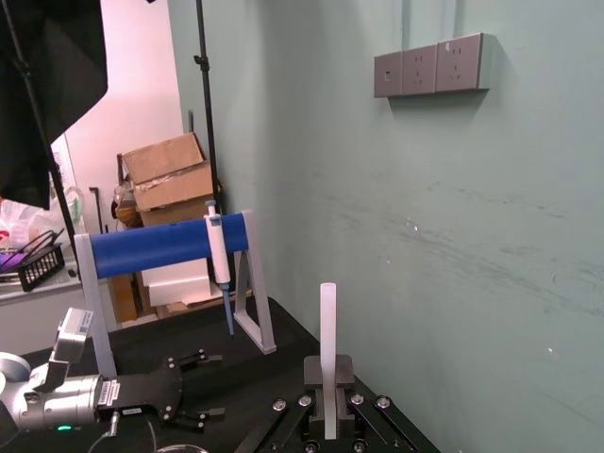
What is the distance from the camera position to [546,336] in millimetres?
630

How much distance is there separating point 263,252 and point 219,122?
730 millimetres

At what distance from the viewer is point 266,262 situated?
169.4 centimetres

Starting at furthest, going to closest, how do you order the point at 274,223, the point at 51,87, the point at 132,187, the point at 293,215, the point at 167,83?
the point at 167,83, the point at 132,187, the point at 274,223, the point at 293,215, the point at 51,87

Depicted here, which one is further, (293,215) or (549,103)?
(293,215)

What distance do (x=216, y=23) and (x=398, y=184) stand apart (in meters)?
1.337

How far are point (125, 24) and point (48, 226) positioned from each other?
1.667m

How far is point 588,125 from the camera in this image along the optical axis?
52.6 centimetres

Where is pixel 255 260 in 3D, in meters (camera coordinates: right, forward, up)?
(-0.097, 0.714, -0.055)

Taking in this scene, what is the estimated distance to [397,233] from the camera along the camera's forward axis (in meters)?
0.907

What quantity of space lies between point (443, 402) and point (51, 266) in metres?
1.294

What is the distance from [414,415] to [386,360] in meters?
0.153

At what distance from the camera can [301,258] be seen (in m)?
1.378

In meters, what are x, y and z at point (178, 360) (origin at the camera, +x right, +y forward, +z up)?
(-0.175, 0.511, -0.177)

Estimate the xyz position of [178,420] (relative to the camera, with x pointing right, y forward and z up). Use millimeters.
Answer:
(-153, 445, -227)

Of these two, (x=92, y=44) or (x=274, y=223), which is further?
(x=274, y=223)

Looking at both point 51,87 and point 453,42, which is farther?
point 51,87

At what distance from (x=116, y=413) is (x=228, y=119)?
60.90 inches

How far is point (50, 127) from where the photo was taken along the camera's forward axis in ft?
3.513

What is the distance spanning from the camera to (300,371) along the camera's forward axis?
0.682 meters

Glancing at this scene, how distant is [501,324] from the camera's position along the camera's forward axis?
70.3 cm

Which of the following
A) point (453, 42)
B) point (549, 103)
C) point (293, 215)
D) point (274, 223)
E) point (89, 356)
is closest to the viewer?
point (549, 103)

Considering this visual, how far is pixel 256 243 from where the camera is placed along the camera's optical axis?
716 millimetres
